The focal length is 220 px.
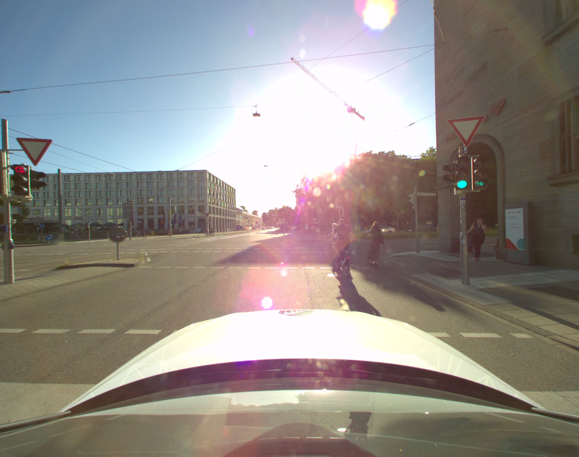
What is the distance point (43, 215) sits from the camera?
79806mm

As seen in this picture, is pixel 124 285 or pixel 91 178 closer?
pixel 124 285

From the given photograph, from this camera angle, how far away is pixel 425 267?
7568mm

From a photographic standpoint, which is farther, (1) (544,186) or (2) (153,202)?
(2) (153,202)

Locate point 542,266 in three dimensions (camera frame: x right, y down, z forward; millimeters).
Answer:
(7168, 1134, 6244)

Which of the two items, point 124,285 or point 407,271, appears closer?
point 124,285

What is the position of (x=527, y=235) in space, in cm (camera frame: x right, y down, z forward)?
(718, 24, 665)

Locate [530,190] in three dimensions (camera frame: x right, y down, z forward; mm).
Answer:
(7492, -1165, 6852)

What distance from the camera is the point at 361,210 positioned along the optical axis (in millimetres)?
40184

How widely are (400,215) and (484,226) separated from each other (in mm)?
31000

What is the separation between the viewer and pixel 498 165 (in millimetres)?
7872

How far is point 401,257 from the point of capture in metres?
10.0

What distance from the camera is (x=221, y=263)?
9.12 m

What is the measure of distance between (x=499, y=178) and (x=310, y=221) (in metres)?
70.0

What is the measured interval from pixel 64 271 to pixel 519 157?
15655mm

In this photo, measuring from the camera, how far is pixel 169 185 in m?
79.7

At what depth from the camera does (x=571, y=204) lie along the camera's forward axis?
5.83 meters

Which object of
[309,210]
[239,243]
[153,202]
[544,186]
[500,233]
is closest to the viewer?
[544,186]

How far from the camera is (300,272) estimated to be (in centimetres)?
745

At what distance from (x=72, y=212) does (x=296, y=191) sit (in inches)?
3427

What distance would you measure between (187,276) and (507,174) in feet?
37.1

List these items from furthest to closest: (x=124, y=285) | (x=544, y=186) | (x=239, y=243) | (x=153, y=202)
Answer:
(x=153, y=202), (x=239, y=243), (x=544, y=186), (x=124, y=285)

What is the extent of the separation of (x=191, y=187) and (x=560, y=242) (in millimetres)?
87099
